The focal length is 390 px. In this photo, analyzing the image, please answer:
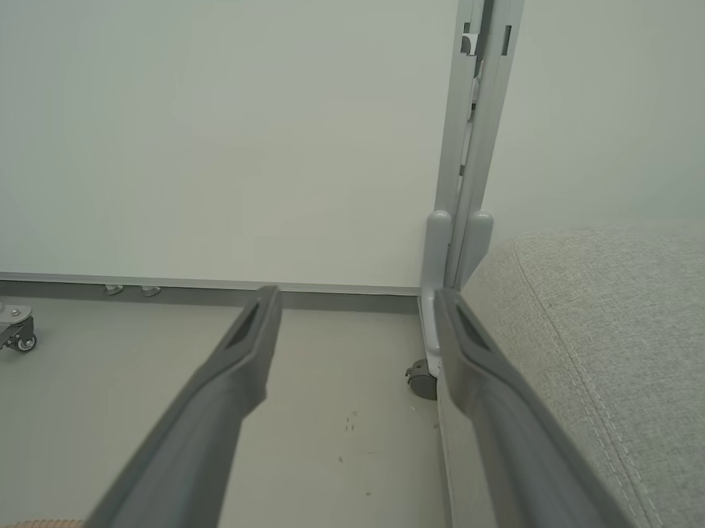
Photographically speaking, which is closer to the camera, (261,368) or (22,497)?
(261,368)

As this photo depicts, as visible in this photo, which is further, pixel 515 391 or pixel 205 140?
pixel 205 140

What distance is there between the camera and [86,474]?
19.36 inches

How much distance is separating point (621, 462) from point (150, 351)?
70.5 centimetres

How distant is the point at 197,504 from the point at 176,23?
24.34 inches

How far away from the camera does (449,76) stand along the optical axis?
0.531 m

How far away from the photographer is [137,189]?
643 millimetres

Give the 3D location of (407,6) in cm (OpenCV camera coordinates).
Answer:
(7.1, -33.1, 49.0)

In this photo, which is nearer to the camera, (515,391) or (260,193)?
(515,391)

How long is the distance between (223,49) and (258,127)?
0.368ft

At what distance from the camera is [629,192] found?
1.971ft

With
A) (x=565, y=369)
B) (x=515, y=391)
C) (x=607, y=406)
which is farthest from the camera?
(x=565, y=369)

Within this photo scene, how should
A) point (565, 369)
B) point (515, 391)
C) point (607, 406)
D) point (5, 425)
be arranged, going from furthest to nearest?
point (5, 425)
point (565, 369)
point (607, 406)
point (515, 391)

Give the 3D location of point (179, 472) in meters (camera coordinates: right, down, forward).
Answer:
(-0.028, 0.034, 0.060)

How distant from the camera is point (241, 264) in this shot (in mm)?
713

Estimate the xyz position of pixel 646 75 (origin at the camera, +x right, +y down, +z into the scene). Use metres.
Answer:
(0.396, -0.255, 0.514)

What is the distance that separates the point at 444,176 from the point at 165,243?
0.510 meters

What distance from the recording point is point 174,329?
730mm

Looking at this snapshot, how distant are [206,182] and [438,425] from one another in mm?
528

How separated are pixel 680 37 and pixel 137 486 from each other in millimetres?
710

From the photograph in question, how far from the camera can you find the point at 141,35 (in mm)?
517

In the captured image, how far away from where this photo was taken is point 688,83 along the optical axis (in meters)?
0.514

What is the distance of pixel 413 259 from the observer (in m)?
0.688
